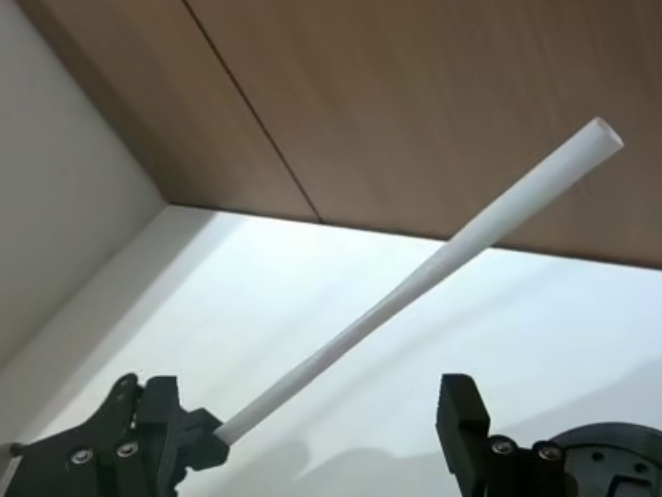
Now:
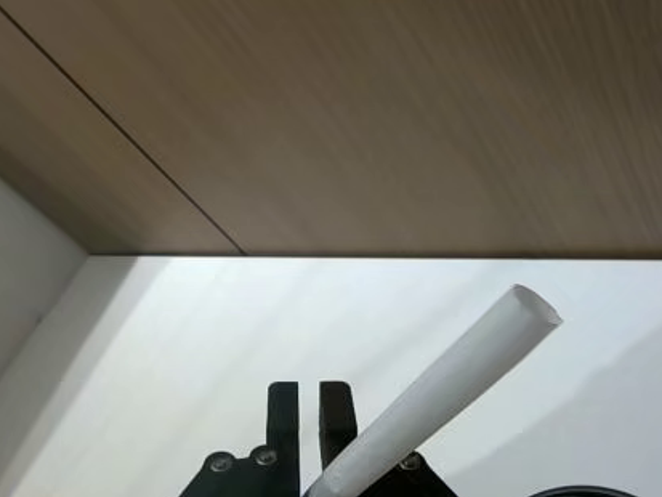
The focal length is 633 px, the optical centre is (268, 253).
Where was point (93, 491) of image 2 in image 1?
hidden
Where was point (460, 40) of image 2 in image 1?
[581, 51]
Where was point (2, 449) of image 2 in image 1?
[68, 359]
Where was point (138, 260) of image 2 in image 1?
[217, 214]
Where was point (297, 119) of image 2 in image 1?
[411, 100]
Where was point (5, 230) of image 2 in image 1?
[100, 165]
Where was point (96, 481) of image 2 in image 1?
hidden
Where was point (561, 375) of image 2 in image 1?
[610, 362]
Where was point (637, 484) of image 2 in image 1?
out of view
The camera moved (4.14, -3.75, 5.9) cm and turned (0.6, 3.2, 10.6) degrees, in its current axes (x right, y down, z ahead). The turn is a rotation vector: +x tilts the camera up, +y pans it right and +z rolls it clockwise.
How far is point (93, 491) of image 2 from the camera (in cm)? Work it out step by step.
Match in image 1: hidden, so can't triangulate
Depth ≈ 58.7 cm
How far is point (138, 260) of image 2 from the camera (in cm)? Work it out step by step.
Match in image 1: (217, 214)
Lens distortion: small
Corrected for the turn = (217, 214) rotated by (-0.6, -3.2, -10.6) degrees = (176, 234)
Shift in x = 176 − 138 = 38 px
Pixels from centre = 176 − 268 = -92 px
Depth = (focal length × move right − pixels from centre × move ahead) ÷ shift = (633 × 4.14 − (-92) × 5.9) ÷ 38 = (2620.62 − (-542.8)) ÷ 38 = 3163.42 ÷ 38 = 83.2 cm
